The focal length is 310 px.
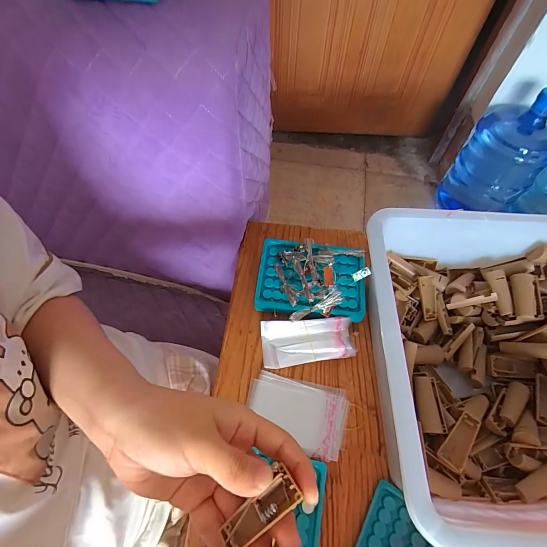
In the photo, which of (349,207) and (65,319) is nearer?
(65,319)

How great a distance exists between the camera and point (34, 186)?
392mm

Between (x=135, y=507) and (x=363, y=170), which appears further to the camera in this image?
(x=363, y=170)

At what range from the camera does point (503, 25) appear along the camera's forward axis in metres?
0.823

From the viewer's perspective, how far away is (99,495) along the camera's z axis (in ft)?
0.892

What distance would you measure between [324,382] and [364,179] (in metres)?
1.056

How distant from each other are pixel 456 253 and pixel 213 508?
0.352m

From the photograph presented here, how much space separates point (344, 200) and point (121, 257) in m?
0.898

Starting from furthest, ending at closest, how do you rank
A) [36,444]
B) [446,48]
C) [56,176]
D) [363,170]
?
[363,170] > [446,48] > [56,176] > [36,444]

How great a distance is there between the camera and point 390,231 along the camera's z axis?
34.6cm

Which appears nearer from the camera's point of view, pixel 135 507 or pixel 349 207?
pixel 135 507

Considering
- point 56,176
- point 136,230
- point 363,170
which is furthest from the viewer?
point 363,170

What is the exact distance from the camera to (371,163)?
126.3 centimetres

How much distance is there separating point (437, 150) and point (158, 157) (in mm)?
1190

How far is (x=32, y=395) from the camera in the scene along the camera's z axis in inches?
8.79

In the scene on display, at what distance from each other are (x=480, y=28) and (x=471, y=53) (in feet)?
0.223

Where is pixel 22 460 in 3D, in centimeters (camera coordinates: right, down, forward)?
(-17.2, 12.9, 21.5)

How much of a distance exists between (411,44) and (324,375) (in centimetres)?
112.4

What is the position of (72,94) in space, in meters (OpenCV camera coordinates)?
(-0.196, -0.175, 0.306)

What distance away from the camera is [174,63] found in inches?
11.00

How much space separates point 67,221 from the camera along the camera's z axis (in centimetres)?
43.1

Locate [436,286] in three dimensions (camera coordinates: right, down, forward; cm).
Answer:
(18.9, 1.5, 36.4)

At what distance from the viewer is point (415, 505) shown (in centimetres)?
20.9
